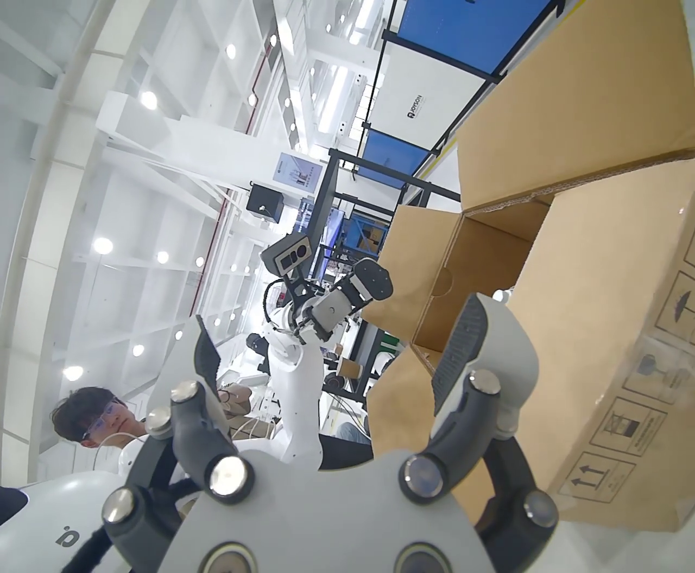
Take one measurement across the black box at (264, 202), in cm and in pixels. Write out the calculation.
Real span ~ 45.9 cm
Endpoints: (249, 197), (282, 209)
Apparent span = sqrt((282 - 249)**2 + (209 - 197)**2) = 35 px
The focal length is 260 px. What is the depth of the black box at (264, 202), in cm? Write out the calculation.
Depth = focal length * real span / apparent span = 260 * 45.9 / 35 = 341.0 cm
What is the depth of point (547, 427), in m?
0.157
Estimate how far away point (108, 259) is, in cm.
314.1
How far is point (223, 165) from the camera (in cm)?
317.3
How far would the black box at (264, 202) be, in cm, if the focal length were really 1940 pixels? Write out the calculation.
Depth = focal length * real span / apparent span = 1940 * 45.9 / 35 = 2544.2 cm
